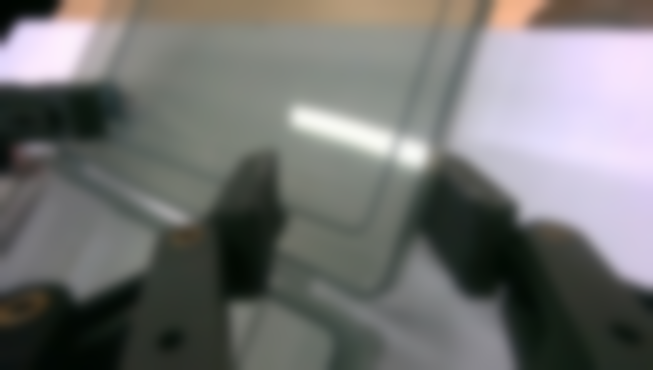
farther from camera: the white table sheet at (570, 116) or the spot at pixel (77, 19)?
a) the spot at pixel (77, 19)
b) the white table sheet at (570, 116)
a

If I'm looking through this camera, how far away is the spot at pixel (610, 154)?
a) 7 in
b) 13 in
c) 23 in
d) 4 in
d

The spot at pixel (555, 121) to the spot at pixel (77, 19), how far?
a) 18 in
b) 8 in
a

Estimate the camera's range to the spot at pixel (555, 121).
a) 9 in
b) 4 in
b

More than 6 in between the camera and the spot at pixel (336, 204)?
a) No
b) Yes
a

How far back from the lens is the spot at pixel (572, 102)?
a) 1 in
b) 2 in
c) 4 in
c

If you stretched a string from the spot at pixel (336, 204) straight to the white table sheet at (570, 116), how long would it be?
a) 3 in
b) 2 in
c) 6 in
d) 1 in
a

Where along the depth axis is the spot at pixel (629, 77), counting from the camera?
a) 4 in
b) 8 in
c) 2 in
a

